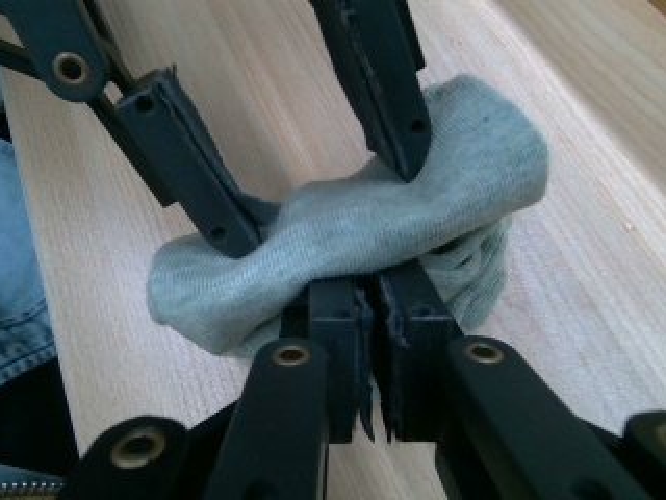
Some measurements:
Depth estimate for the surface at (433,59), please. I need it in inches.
About 6.1 in from the camera.
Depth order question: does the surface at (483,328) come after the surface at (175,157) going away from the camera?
yes
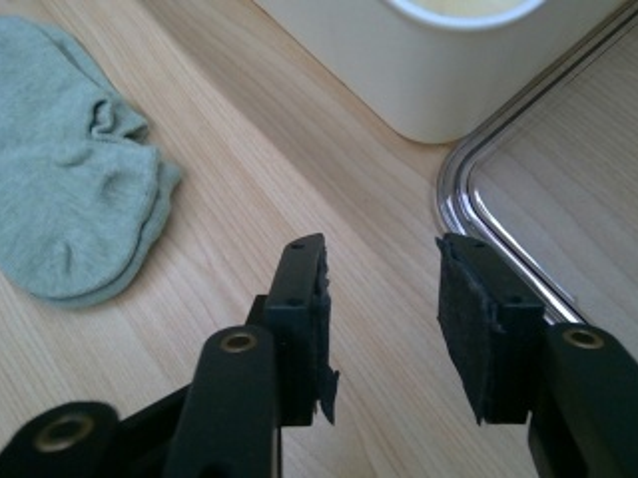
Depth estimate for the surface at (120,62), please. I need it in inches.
About 8.7 in from the camera.
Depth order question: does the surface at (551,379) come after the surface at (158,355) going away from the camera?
no
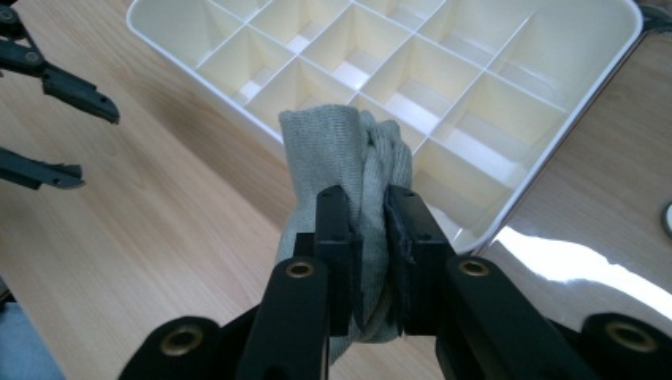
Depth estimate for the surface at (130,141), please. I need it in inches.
About 12.1 in from the camera.
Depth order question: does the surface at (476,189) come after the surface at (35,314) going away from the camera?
no
